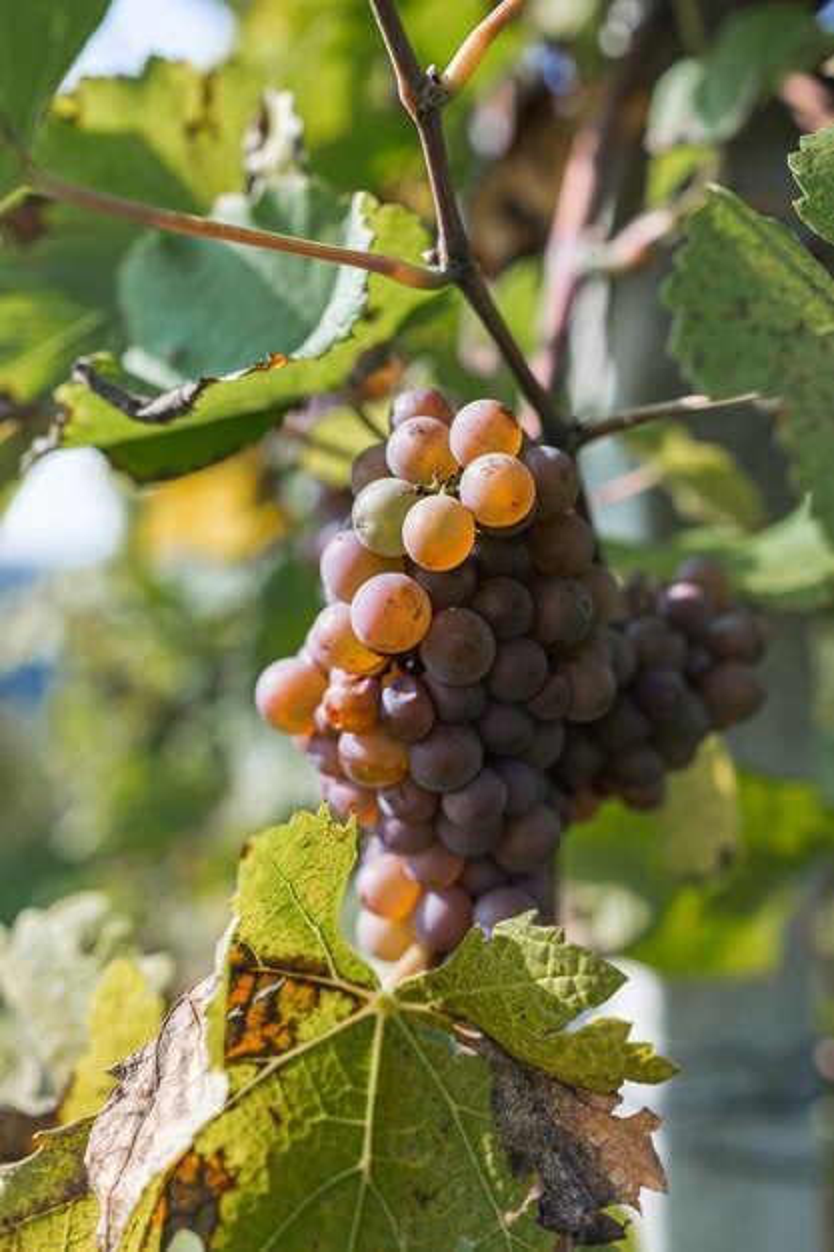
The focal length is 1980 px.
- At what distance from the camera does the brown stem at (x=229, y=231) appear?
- 0.371 m
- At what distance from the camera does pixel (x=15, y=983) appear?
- 0.467 m
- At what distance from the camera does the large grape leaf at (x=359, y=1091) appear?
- 0.367 m
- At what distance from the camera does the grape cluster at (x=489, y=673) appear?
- 0.376 m
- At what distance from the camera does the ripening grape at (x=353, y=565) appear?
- 0.371 m
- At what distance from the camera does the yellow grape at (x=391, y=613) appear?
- 0.357 m
